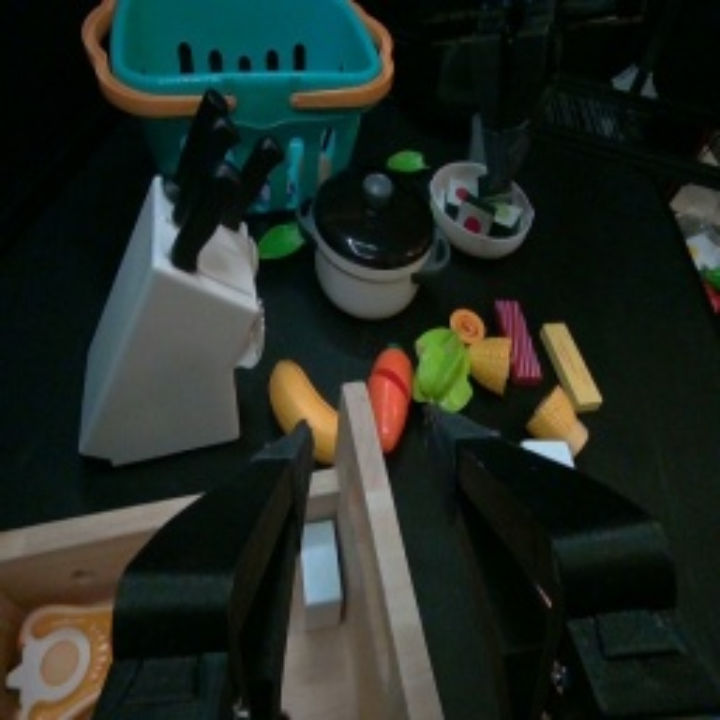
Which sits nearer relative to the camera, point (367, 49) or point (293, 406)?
point (293, 406)

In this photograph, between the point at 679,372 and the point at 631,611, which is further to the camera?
the point at 679,372

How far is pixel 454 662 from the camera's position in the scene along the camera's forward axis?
0.927ft

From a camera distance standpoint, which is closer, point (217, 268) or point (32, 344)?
point (217, 268)

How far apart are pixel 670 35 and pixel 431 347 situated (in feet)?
2.135

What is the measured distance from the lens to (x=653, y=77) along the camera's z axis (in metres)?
0.714

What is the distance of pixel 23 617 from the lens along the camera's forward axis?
9.03 inches

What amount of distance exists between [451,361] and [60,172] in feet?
1.434

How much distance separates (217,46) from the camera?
497mm

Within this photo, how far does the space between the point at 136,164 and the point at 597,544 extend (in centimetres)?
54.9

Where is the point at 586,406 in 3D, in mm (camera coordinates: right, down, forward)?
(201, 29, 393)

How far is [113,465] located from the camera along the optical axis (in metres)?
0.319

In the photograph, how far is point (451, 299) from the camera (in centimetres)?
45.0

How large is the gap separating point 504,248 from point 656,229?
24.9 cm

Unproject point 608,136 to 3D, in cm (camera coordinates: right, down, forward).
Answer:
(37.7, -26.1, 66.6)

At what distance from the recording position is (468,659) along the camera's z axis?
28.5 cm

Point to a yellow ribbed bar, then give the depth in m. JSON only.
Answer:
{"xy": [569, 367], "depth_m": 0.410}

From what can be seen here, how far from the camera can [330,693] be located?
25.7cm

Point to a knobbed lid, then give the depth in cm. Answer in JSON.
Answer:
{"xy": [375, 248], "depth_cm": 37.4}
